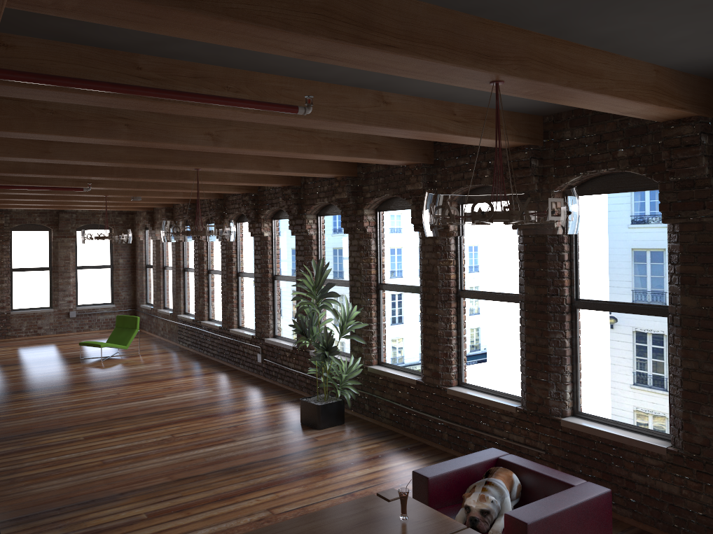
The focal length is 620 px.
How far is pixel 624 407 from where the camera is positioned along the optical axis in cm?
524

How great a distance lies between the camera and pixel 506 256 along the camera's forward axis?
6253mm

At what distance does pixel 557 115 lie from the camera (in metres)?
5.39

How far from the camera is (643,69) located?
12.5 feet

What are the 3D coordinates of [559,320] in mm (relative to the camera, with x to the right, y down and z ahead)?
(1817, 475, 5591)

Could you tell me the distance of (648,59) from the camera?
377 cm

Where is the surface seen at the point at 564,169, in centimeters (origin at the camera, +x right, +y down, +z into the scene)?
(180, -85, 536)

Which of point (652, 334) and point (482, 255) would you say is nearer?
point (652, 334)

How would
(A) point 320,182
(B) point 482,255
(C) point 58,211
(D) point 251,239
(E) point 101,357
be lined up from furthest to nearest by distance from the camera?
1. (C) point 58,211
2. (E) point 101,357
3. (D) point 251,239
4. (A) point 320,182
5. (B) point 482,255

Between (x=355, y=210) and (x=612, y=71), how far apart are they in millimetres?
4601

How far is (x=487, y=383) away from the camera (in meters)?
6.52

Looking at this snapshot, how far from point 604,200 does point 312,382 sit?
525 cm

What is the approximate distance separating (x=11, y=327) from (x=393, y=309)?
1163cm

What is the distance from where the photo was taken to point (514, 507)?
463cm

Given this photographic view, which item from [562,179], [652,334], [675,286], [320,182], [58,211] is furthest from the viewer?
[58,211]

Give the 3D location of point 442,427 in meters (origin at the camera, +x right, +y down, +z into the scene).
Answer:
(0.94, 1.74, 6.85)

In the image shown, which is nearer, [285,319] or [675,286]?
[675,286]

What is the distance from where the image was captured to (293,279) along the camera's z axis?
9.85 metres

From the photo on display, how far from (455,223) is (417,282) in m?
4.44

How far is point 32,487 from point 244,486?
2.03 m

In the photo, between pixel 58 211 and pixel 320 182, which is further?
pixel 58 211

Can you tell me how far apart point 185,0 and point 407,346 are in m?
5.87

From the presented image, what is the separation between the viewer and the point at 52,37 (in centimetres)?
320
